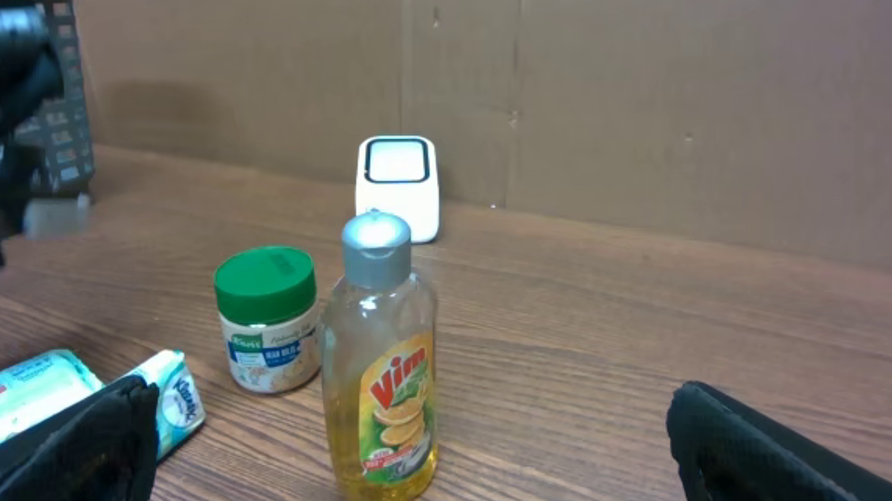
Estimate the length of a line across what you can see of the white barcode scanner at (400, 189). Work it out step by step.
True span ≈ 8.8 cm
Opposite edges: (356, 189), (438, 189)
Span in pixels = 438 - 356 = 82 px
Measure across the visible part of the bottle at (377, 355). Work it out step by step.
True span ≈ 5.4 cm
Opposite edges: (322, 355), (433, 355)
Span in pixels = 433 - 322 = 111 px
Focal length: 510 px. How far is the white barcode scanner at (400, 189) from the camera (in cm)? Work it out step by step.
Depth = focal length · true span / span in pixels = 510 · 8.8 / 82 = 54.7 cm
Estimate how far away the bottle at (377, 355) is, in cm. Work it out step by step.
Depth = focal length · true span / span in pixels = 510 · 5.4 / 111 = 24.8 cm
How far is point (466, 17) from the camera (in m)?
0.586
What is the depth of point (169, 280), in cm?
49.0
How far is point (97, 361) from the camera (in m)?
0.383
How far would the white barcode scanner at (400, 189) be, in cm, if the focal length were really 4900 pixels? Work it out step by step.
Depth = focal length · true span / span in pixels = 4900 · 8.8 / 82 = 525.9 cm
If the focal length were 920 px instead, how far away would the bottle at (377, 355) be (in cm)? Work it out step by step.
Depth = focal length · true span / span in pixels = 920 · 5.4 / 111 = 44.8 cm
